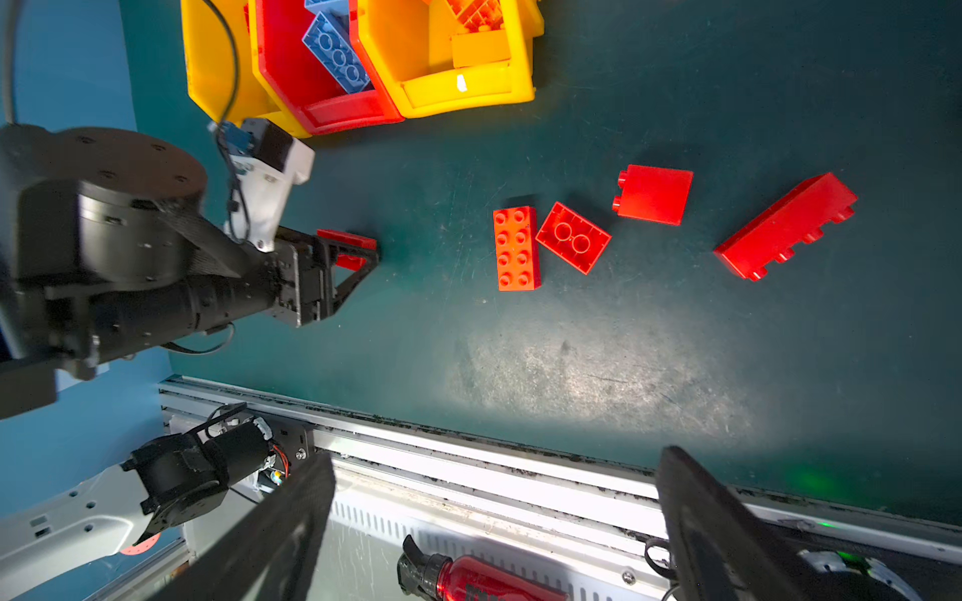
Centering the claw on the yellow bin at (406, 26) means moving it 6 centimeters left and 14 centimeters up.
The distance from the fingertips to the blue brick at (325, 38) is 37 centimeters.
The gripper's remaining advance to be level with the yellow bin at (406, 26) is 28 centimeters.
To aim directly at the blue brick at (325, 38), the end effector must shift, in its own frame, up.
